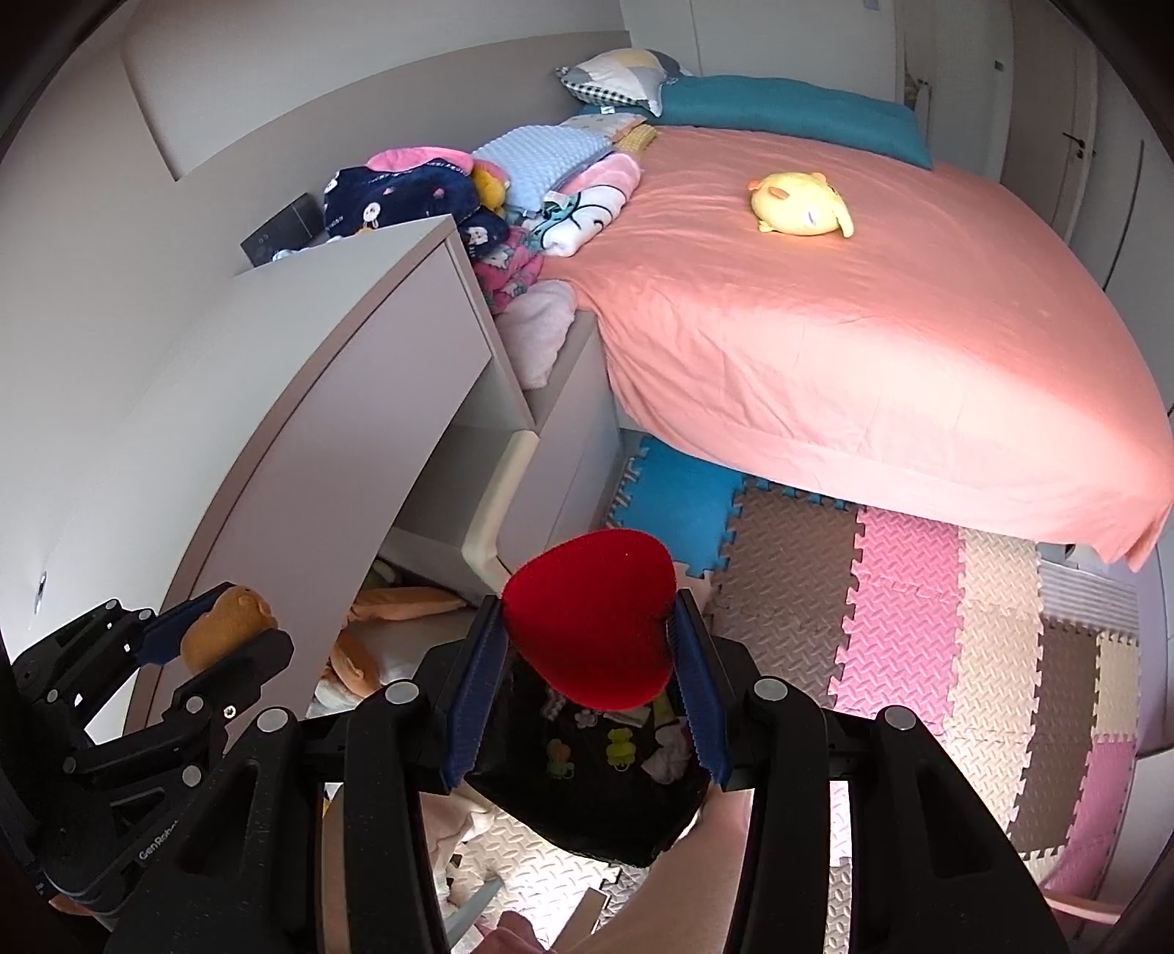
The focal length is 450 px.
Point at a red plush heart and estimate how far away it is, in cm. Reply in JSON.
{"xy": [588, 607], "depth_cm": 10.7}
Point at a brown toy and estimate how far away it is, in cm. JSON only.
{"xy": [238, 614], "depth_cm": 12.3}
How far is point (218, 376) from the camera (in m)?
0.292
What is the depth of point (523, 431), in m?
0.597
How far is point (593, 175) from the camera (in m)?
0.806
